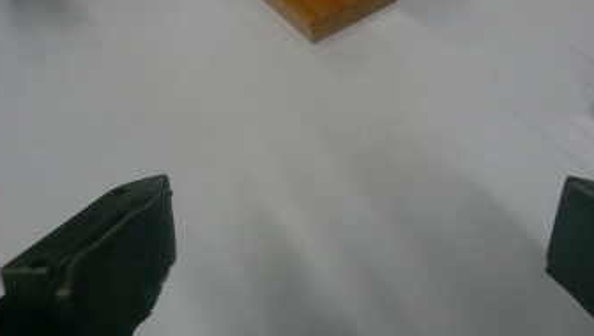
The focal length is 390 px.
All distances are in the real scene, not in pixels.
Checking: how far is pixel column 218, row 227 from pixel column 55, row 315?

Going straight from pixel column 218, row 227 to pixel column 55, row 315 covers 11.2 cm.

Estimate, in the real 3D scene, the distance from pixel column 577, row 64 to pixel column 216, row 168.

The real-world distance between pixel column 577, row 64 and pixel column 216, row 168 is approximately 19.6 cm.

Is pixel column 209, row 61 at a shallower depth than pixel column 216, row 168?

no

Report the depth value at pixel column 218, row 227.

The camera is separated from pixel column 218, row 227 by 16.9 cm.

what depth is pixel column 577, row 64 at

The distance between the lens and pixel column 577, row 64 is 19.5 cm.

Looking at this photo, what's the depth of pixel column 513, row 177?

The distance between the lens and pixel column 513, row 177 is 16.4 cm.

